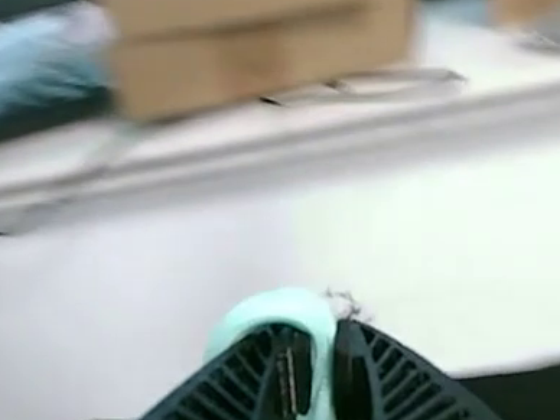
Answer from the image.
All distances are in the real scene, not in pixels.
Could you work out the distance between the point at [396, 299] and the point at [521, 197]?

12.1cm

I'm checking: the point at [59, 337] further than 110cm from the camera? Return a boolean.

false

Tell me the distance from the viewpoint to the point at [455, 241].

44.6cm

Tell me if the point at [283, 106] is nearer to the camera than 56cm. Return a boolean.

true

Work out how far the point at [549, 397] is from the camera's viewpoint.

48.9cm

If you stretched a string from the point at [455, 241] straight to the point at [59, 337], how long would it be?

31.7cm

What's the z-distance of the point at [521, 197] from the camera?

42.5cm

